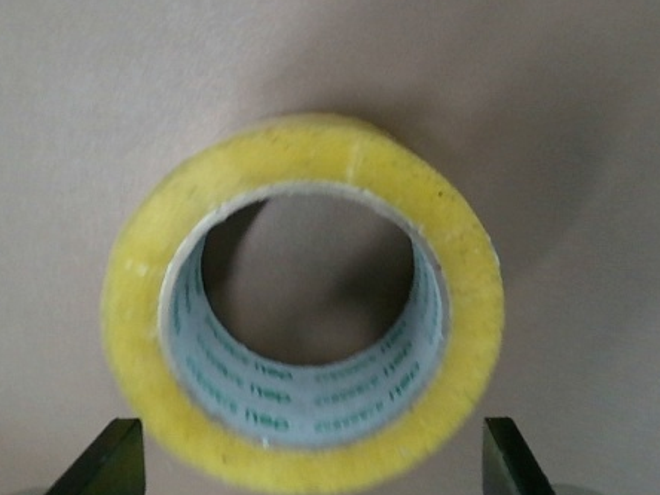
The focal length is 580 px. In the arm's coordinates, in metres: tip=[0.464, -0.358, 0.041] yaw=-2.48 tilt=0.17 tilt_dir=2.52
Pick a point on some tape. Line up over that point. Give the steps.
Tape: at (268, 425)
Spot straight below the gripper: (315, 409)
Gap right in the picture ~ -0.013 m
Gap up in the picture ~ -0.001 m
Picture right, in the arm's axes = (cos(yaw), sin(yaw)) = (cos(-2.48), sin(-2.48)) = (-0.789, -0.614)
Picture up, in the arm's axes = (-sin(yaw), cos(yaw)) = (0.614, -0.789)
Move = gap right * picture right + gap up * picture up = -0.013 * (-0.789, -0.614) + (-0.001) * (0.614, -0.789) = (0.010, 0.009) m
Target = tip + move = (0.464, -0.358) + (0.010, 0.009) = (0.474, -0.349) m
Length of the move = sqrt(0.010**2 + 0.009**2) = 0.013 m
Lined up already (within 0.02 m)? 0.013 < 0.02, so yes
